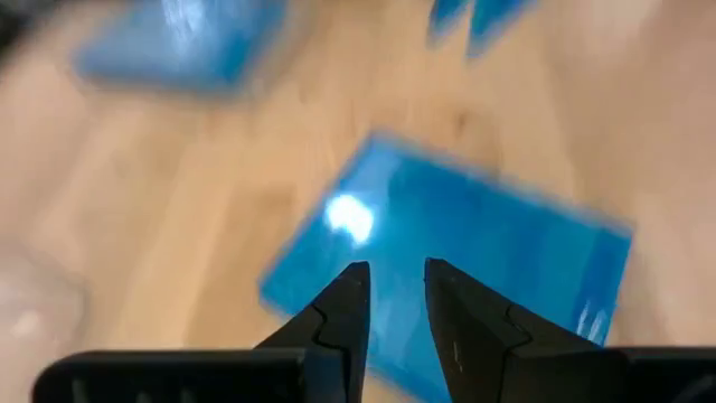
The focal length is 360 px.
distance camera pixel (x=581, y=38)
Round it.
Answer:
About 30cm from the camera.
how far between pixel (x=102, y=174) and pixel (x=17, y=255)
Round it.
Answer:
Around 8cm, point to point.
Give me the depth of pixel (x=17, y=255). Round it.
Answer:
The depth is 25cm.
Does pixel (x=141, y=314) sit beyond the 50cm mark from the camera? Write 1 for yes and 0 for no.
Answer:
0
